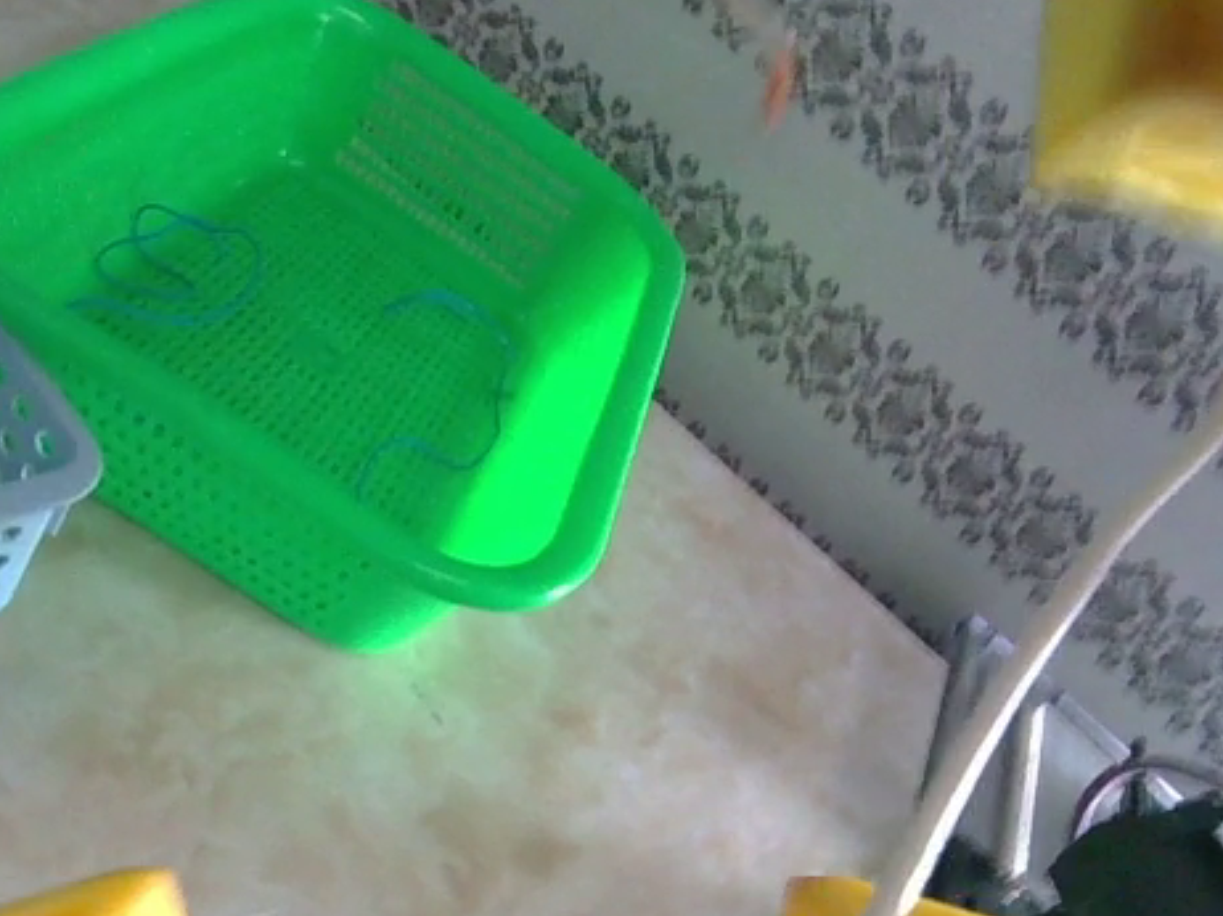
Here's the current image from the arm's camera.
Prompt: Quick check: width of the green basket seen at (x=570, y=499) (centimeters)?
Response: Somewhere near 26.5 cm.

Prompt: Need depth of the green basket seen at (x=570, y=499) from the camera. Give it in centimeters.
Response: 39.1 cm or so.

